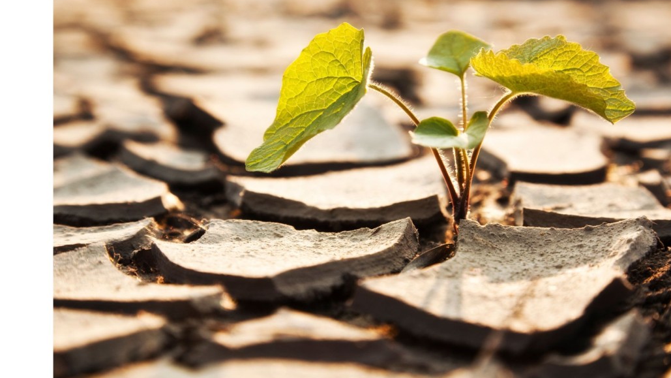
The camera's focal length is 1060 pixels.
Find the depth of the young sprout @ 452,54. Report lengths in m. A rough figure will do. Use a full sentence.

The young sprout @ 452,54 is at a depth of 0.26 meters.

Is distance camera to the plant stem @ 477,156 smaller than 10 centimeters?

nope

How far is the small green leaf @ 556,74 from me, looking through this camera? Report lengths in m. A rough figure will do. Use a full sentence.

The camera sees the small green leaf @ 556,74 at a depth of 0.24 meters.

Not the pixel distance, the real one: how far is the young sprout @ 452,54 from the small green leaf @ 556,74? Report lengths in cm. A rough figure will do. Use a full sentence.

The estimated distance from the small green leaf @ 556,74 to the young sprout @ 452,54 is 3 centimeters.

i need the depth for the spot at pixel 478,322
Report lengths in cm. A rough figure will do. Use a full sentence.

The spot at pixel 478,322 has a depth from the camera of 22 centimeters.

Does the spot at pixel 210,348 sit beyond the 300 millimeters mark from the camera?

nope

